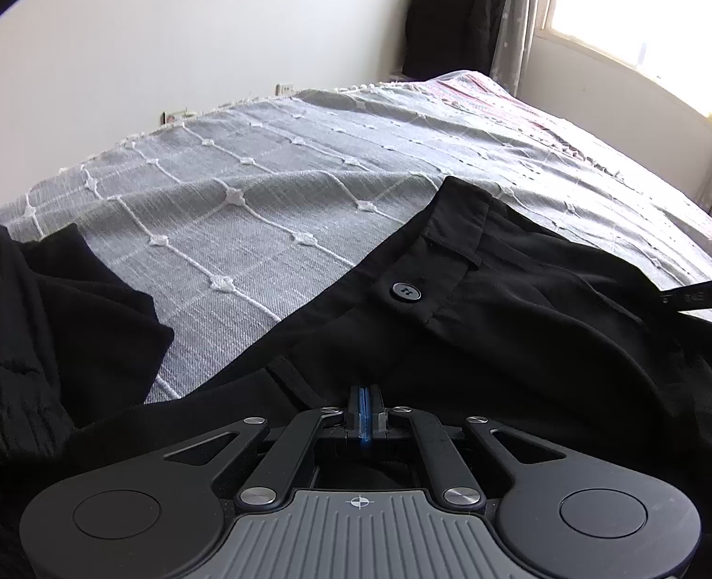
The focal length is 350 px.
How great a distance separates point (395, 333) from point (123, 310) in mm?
130

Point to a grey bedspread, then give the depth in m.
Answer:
(249, 184), 0.259 m

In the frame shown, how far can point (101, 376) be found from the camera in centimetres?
11.6

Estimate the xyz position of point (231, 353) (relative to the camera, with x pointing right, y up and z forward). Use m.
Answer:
(-0.062, -0.031, 0.163)

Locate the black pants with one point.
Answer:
(500,324)

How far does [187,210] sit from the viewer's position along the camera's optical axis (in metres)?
0.236

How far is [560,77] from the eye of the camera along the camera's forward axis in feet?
5.094

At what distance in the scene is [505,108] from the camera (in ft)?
2.777

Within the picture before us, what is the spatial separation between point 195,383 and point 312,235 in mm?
132

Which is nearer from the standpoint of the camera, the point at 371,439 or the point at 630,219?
the point at 371,439

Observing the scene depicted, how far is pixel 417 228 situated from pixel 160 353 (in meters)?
0.184

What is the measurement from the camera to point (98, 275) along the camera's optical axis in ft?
0.498

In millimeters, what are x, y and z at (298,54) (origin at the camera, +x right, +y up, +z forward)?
(-230, 938, 1145)

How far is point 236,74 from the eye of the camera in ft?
3.224

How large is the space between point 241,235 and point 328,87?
1.438 metres

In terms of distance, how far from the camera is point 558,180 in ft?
1.450

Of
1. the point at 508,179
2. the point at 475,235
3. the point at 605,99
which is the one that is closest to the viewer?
the point at 475,235

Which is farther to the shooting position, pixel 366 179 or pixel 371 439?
pixel 366 179

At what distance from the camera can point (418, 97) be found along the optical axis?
2.151 ft
